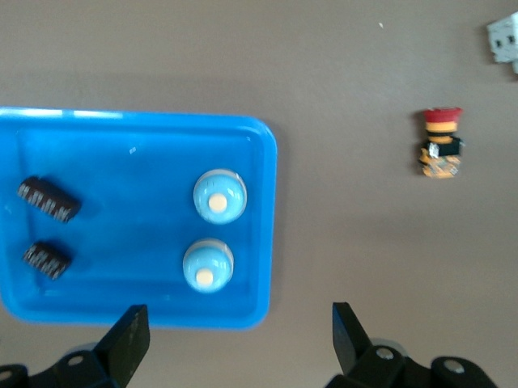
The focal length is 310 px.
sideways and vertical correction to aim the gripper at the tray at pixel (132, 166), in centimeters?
Left: 14.1 centimeters and up: 7.0 centimeters.
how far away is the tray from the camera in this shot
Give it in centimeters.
37.5 centimeters.
